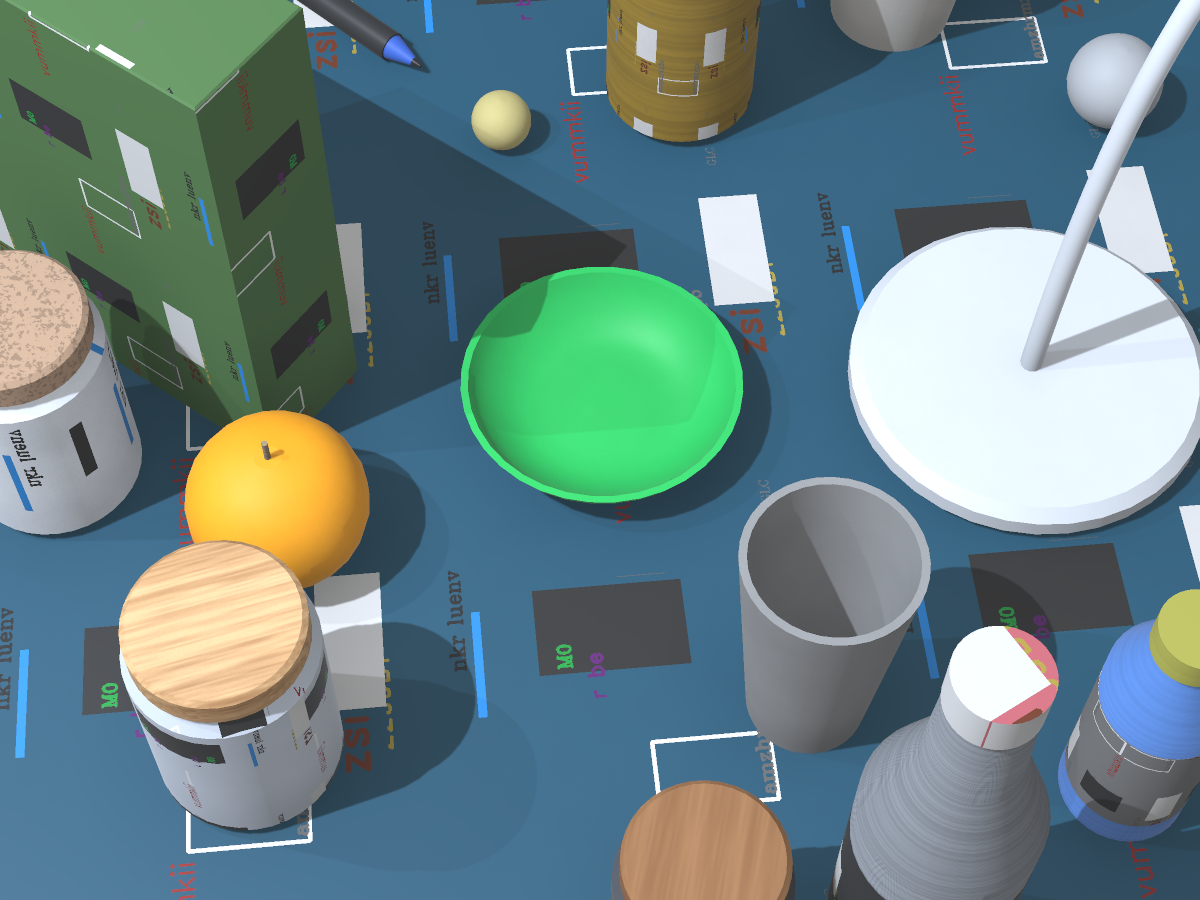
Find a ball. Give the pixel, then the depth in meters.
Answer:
(501, 120), 0.970 meters

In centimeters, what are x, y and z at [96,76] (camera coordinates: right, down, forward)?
(-17.1, -12.7, 74.1)

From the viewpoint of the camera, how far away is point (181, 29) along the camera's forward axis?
73.3 centimetres

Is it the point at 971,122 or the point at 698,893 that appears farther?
the point at 971,122

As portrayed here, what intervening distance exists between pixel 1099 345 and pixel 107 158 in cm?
41.3

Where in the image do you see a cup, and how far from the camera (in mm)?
(827, 588), 822 mm

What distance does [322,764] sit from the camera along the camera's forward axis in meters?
0.804

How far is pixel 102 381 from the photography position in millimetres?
829

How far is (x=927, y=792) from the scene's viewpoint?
25.32 inches

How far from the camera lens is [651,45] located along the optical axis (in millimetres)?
938

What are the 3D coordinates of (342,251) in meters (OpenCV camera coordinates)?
(-0.113, -0.087, 0.961)

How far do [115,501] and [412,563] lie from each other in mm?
123

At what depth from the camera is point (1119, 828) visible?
811 mm

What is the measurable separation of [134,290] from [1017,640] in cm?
40.9

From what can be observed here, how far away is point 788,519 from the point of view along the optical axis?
781 mm

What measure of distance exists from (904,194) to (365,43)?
25.9 cm

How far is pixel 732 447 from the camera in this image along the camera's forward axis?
909 millimetres

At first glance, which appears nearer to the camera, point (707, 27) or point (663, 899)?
point (663, 899)
